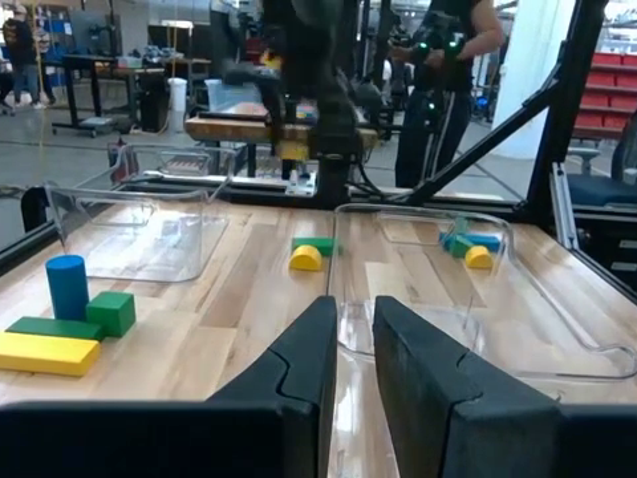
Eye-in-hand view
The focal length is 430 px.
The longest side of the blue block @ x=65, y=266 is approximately 0.06 meters.
